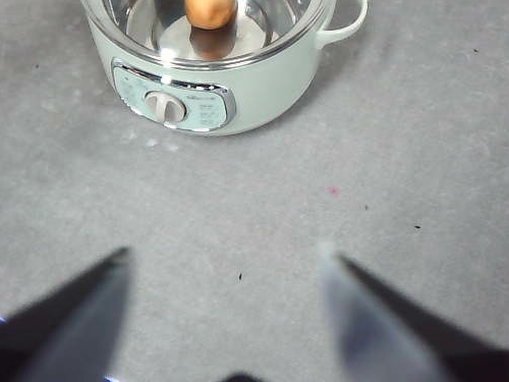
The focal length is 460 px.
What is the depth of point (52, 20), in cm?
57.7
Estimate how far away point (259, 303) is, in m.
0.435
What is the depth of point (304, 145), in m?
0.502
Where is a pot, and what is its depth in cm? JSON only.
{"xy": [230, 78], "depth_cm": 39.4}
